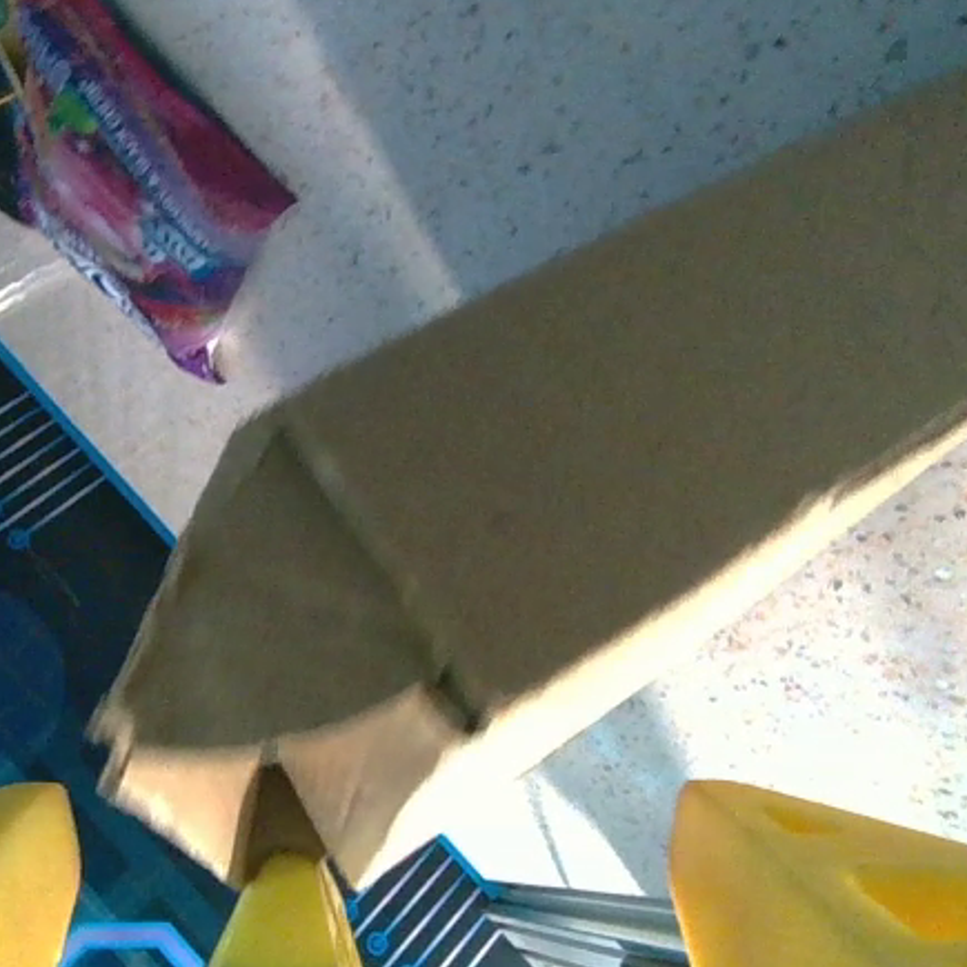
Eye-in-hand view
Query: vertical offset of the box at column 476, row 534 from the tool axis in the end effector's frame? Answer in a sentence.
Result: The up/down move of the end effector in its own frame that lines it up with the box at column 476, row 534 is 1.0 in up.
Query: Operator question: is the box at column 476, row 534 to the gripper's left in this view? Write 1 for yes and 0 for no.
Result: 0
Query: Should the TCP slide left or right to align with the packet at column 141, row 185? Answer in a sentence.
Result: Relative to my fingers, the packet at column 141, row 185 is on my left.
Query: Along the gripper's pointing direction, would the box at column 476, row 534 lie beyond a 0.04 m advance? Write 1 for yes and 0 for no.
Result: 0
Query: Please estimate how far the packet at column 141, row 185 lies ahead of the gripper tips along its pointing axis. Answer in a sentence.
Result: Only counting the approach direction, the packet at column 141, row 185 is forward of the fingertip plane by 10.6 in.
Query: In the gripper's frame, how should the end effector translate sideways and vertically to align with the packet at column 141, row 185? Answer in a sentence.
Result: In the tool frame, pointing the fingers straight at the packet at column 141, row 185 calls for a shift of 3.3 in to the left and 1.4 in up.
